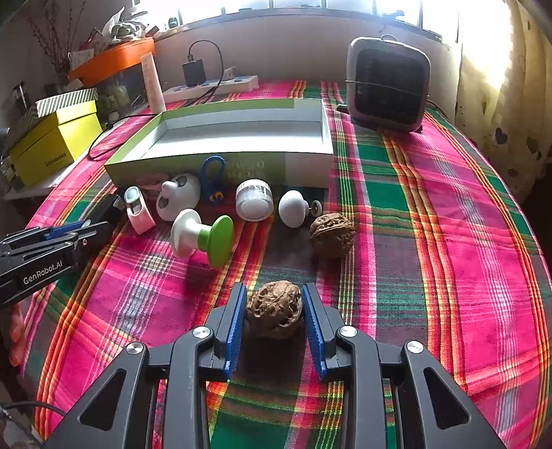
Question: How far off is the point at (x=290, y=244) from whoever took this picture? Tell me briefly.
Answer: I'd estimate 0.154 m.

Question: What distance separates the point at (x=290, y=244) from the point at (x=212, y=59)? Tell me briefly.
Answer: Looks like 0.636 m.

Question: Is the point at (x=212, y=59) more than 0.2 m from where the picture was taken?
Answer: yes

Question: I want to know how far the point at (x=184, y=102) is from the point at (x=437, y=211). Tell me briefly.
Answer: About 0.524 m apart.

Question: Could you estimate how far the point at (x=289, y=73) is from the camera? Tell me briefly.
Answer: It's about 0.518 m away.

